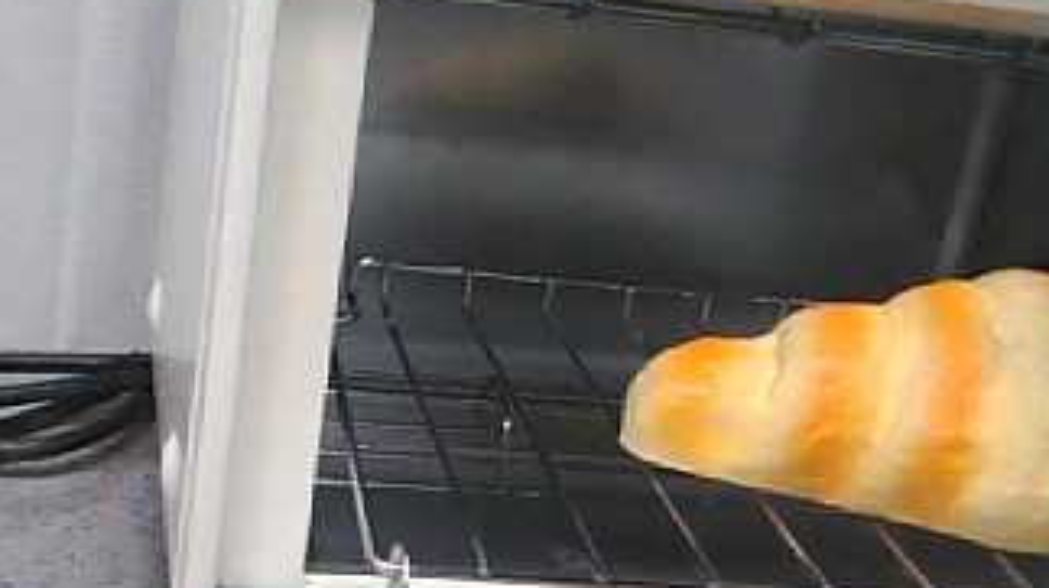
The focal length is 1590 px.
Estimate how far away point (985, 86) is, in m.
0.581
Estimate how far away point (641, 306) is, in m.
0.593
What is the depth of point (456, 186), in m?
0.580
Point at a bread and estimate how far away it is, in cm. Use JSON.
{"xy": [969, 414], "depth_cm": 33.2}
